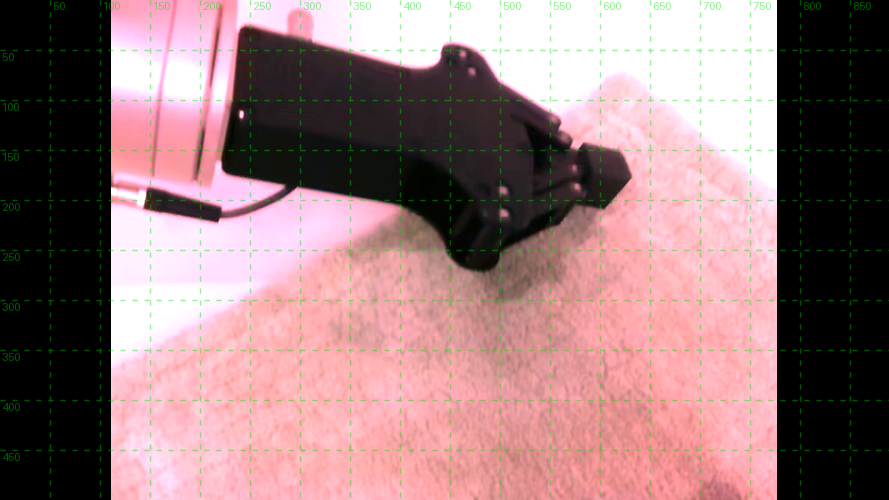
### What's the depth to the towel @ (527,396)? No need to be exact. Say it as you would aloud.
Two hundred twelve millimetres

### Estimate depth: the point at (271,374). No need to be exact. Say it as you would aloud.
Two hundred twenty millimetres

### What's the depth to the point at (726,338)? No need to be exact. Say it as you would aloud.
Two hundred twenty millimetres

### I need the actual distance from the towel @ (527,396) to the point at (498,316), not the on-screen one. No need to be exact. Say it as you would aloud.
Thirty-one millimetres

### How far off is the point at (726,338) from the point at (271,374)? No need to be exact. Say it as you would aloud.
One hundred fifty-eight millimetres

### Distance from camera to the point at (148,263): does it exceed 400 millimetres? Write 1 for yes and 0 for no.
0

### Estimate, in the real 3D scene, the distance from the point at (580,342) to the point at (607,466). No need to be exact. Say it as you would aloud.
Forty-two millimetres

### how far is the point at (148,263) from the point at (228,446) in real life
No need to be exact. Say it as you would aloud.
Eighty-three millimetres

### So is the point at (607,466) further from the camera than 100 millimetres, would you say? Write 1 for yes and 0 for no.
1

